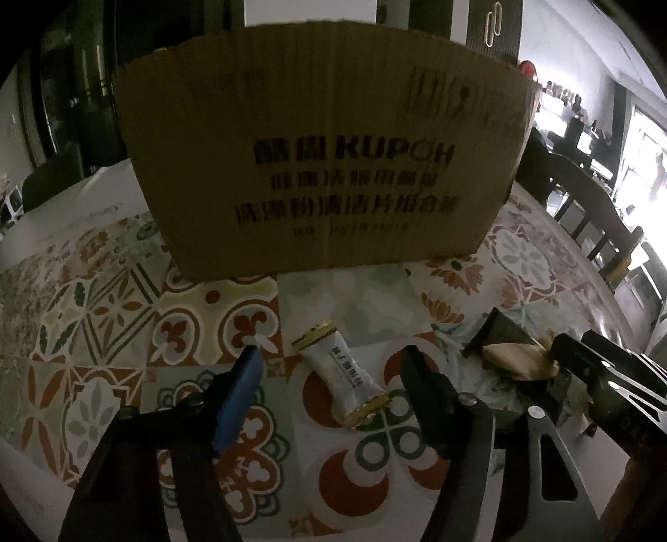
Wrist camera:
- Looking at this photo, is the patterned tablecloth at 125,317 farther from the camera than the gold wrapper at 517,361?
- Yes
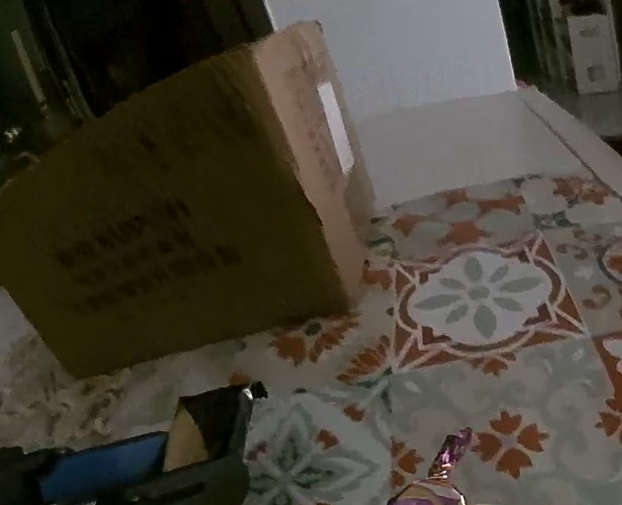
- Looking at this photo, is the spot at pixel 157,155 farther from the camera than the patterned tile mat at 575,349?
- Yes
